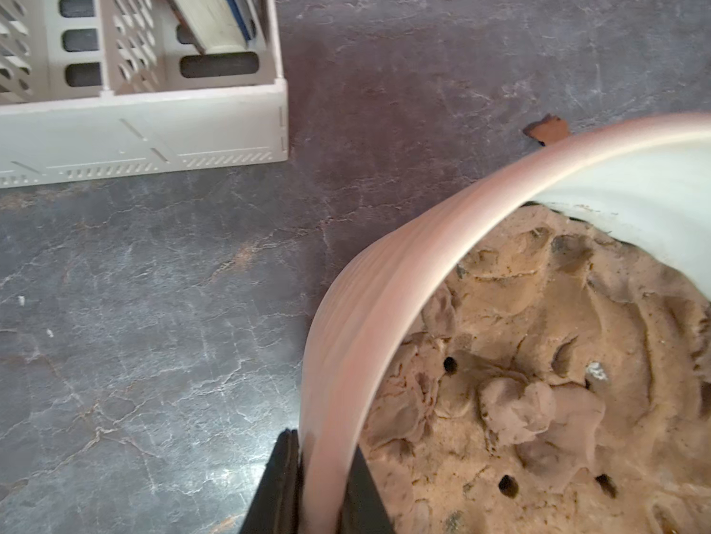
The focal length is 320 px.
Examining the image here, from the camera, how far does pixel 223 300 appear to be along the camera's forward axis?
0.224m

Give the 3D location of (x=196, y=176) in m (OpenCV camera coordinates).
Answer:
(-0.118, -0.063, 0.223)

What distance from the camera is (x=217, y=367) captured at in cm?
22.2

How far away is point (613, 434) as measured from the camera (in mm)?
162

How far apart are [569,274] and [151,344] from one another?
25.4 cm

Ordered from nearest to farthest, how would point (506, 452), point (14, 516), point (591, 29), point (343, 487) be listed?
1. point (343, 487)
2. point (506, 452)
3. point (14, 516)
4. point (591, 29)

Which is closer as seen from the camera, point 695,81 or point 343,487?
point 343,487

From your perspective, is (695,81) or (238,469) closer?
(238,469)

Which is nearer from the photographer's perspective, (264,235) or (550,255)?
(550,255)

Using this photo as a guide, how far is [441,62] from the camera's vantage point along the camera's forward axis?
0.266 meters

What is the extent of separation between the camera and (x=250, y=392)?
0.226 m

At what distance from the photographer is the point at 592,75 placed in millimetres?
293

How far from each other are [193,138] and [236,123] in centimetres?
3.0

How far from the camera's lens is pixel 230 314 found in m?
0.225

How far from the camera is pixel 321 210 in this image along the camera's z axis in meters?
0.242

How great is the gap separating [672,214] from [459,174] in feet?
0.485

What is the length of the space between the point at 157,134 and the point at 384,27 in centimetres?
19.4

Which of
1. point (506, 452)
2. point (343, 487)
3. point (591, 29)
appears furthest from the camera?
point (591, 29)

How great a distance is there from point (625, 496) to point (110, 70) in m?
0.297

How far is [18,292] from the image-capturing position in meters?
0.195

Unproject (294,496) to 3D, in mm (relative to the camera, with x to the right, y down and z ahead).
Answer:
(-14, 47, 70)

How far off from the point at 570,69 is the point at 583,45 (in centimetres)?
2.4

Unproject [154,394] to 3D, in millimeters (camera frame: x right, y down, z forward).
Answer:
(-143, 85, 212)
